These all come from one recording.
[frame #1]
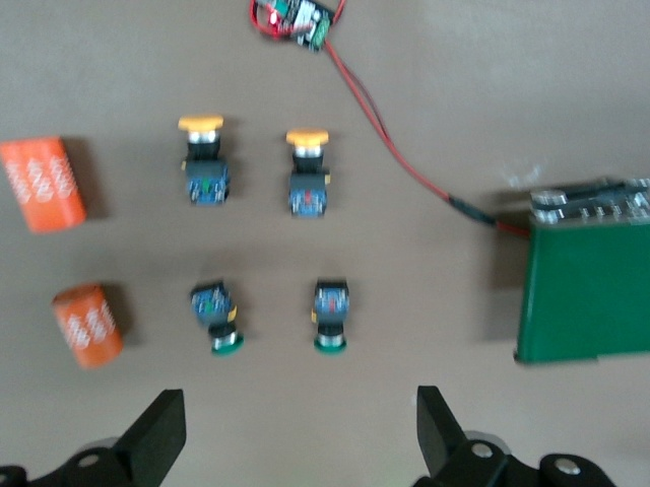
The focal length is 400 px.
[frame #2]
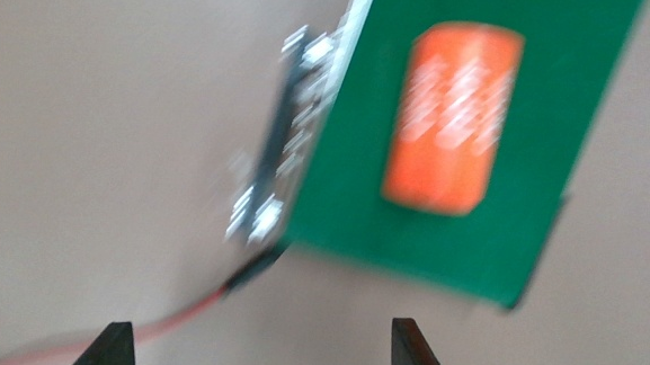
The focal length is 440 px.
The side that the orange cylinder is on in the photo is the right.
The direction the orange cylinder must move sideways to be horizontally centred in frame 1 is right.
